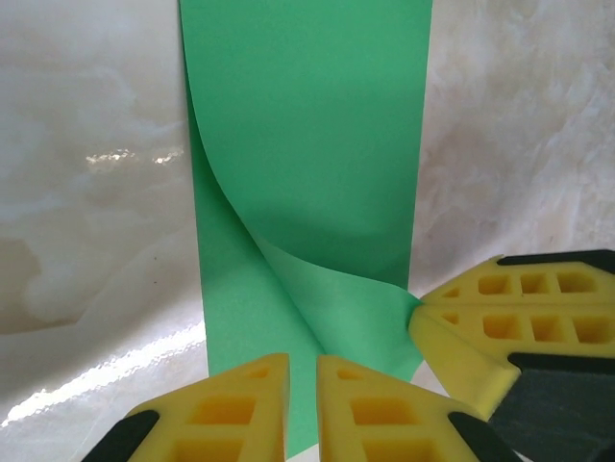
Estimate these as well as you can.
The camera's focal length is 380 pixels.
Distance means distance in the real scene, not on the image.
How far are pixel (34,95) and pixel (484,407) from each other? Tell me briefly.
Somewhere around 14.0 centimetres.
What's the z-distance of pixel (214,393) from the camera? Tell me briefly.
Close to 7.1 centimetres.
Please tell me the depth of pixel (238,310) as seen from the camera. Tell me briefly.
Close to 12.2 centimetres.
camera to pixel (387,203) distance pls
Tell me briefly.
I'd estimate 15.4 centimetres.
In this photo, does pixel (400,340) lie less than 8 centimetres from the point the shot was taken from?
no
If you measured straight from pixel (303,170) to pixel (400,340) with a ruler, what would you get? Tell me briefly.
About 7.3 centimetres.
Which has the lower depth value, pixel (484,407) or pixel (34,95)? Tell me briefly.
Pixel (34,95) is in front.
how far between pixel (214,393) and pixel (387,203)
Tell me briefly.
Estimated: 10.7 centimetres.
